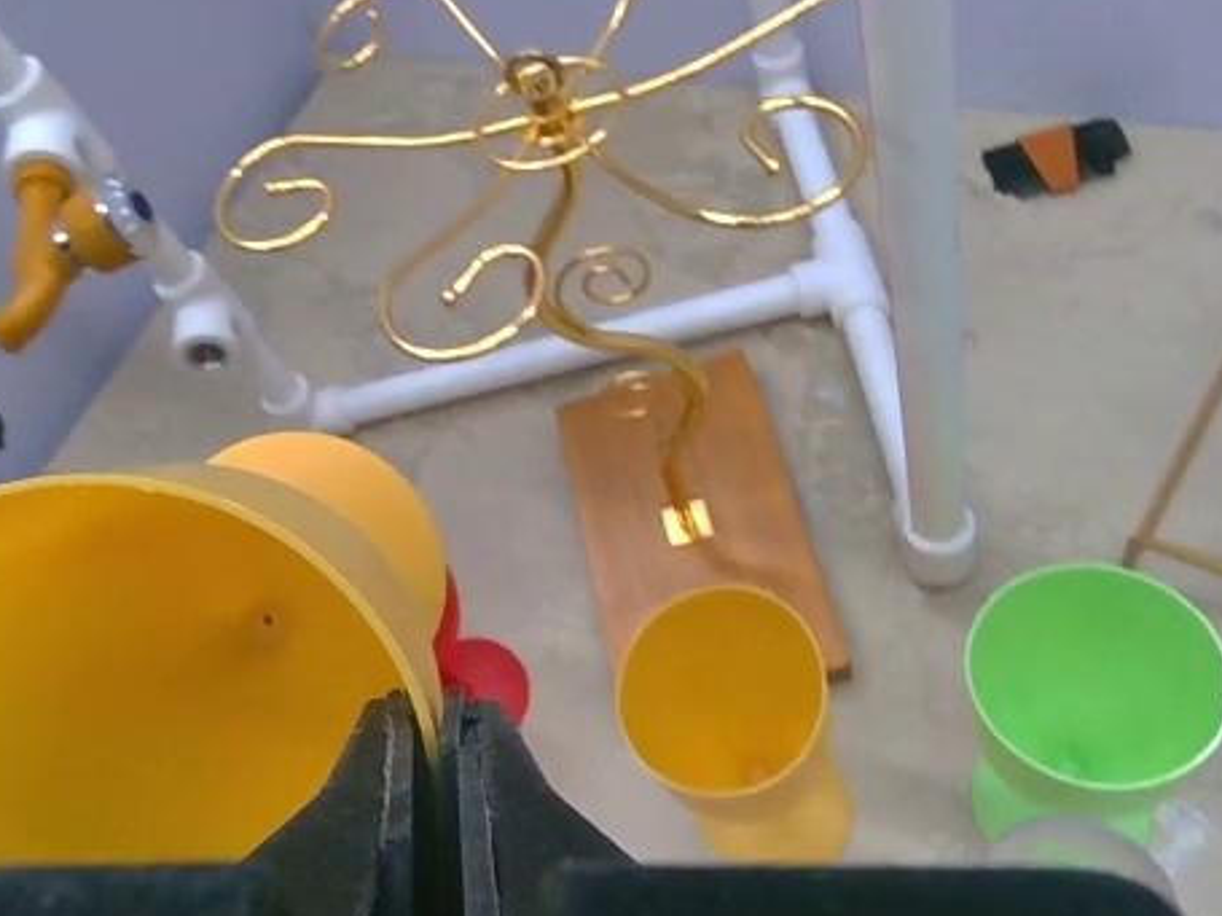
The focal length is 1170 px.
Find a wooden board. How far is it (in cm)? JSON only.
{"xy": [756, 552], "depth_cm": 63.0}
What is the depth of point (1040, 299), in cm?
67.1
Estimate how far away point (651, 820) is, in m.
0.595
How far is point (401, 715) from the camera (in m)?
0.123
